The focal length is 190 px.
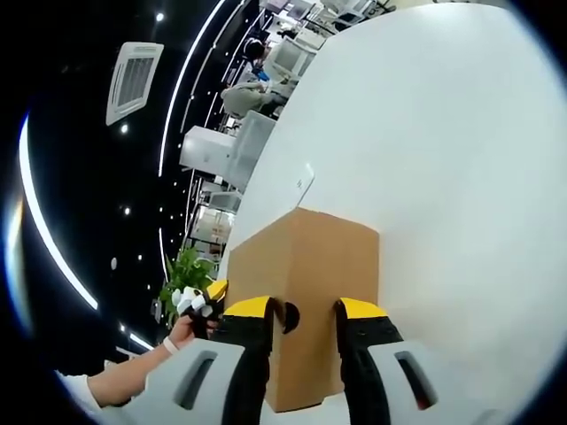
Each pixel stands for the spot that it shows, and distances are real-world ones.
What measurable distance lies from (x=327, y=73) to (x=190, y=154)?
482.2 centimetres

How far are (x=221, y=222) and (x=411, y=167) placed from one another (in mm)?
5382

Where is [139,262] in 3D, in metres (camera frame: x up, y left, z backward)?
(-1.318, 4.332, -3.751)

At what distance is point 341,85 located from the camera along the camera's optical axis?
31.0 centimetres

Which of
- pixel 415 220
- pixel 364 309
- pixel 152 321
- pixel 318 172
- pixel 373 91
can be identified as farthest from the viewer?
pixel 152 321

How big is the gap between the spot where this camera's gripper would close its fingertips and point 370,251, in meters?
0.065

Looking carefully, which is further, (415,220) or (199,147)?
(199,147)

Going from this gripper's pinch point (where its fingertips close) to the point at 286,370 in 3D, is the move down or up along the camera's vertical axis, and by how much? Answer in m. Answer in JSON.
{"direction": "down", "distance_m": 0.045}

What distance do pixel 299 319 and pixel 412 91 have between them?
0.836ft

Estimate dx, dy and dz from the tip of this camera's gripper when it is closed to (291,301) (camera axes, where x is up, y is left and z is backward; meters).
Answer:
(0.003, 0.013, 0.022)

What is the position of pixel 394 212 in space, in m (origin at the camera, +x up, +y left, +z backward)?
(0.002, -0.094, -0.159)

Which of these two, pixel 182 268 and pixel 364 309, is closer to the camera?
pixel 364 309

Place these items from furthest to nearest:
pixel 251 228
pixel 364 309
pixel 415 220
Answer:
pixel 251 228 → pixel 415 220 → pixel 364 309

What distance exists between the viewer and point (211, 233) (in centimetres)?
508.0

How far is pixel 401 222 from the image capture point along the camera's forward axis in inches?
5.90

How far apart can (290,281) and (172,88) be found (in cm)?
516.7

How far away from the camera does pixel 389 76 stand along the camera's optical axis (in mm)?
188

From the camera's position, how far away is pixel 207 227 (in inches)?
197.76

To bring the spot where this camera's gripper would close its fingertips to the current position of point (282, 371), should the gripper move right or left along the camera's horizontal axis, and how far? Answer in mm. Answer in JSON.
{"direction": "left", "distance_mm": 19}

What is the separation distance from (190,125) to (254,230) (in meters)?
5.607

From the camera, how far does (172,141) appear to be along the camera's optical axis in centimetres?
399.7

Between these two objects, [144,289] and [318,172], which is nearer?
[318,172]

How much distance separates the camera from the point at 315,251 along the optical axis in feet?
0.408

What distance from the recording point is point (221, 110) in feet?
15.651

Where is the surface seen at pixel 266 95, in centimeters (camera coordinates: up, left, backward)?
(159.3, 37.8, -208.7)

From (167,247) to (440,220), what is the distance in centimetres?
642.9

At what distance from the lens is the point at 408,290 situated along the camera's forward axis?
12.4cm
